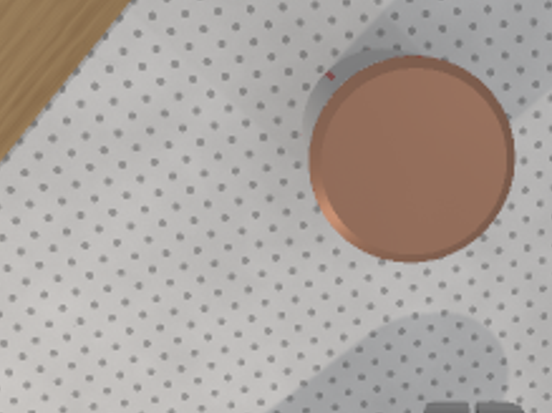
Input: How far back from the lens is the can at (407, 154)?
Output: approx. 33.0 cm
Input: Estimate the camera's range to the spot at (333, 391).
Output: approx. 46.2 cm
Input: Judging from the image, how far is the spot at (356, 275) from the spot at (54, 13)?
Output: approx. 73.9 cm
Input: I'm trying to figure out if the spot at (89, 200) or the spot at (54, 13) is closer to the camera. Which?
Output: the spot at (89, 200)
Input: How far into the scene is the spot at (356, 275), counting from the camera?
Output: approx. 45.2 cm
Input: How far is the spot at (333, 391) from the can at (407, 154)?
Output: approx. 17.2 cm
